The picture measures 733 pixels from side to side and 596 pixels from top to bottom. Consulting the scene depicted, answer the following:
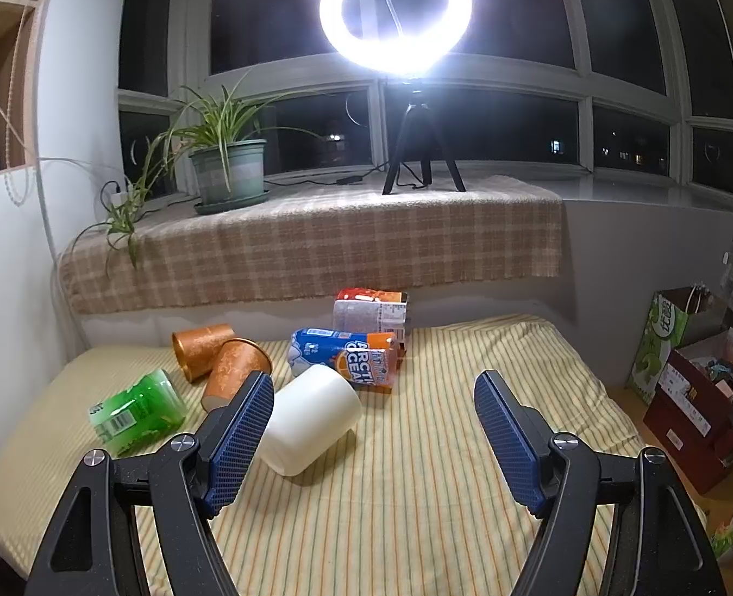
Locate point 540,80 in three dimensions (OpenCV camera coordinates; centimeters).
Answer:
(67.5, -84.1, 96.2)

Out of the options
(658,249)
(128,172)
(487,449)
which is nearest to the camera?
(487,449)

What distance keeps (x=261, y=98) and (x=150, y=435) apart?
1.095 meters

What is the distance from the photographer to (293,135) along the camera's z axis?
1090mm

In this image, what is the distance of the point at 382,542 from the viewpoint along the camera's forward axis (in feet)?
0.674

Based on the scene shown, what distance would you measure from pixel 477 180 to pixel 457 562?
0.611 meters

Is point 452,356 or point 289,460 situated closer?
point 289,460

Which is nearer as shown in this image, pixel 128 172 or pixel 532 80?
pixel 128 172

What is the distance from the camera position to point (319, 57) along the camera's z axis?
3.013 feet

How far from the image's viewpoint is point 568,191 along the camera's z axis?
51.6 cm

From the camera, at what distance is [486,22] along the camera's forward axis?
892mm

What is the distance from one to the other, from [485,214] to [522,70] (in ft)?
3.287

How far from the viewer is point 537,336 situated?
0.427m

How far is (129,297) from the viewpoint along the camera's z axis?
481 millimetres

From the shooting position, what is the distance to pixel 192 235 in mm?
445

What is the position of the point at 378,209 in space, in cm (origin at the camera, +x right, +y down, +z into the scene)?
(1.6, -11.9, 43.9)

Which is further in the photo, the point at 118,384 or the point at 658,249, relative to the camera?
the point at 658,249

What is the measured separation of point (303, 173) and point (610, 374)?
1138mm

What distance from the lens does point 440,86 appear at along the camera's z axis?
1013mm

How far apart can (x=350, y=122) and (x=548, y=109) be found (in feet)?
2.620

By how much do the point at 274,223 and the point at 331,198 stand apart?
10.9 centimetres

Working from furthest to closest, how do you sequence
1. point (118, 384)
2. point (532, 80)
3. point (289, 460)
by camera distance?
point (532, 80)
point (118, 384)
point (289, 460)

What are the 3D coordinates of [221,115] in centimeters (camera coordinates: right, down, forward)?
(-24.2, -29.8, 45.6)
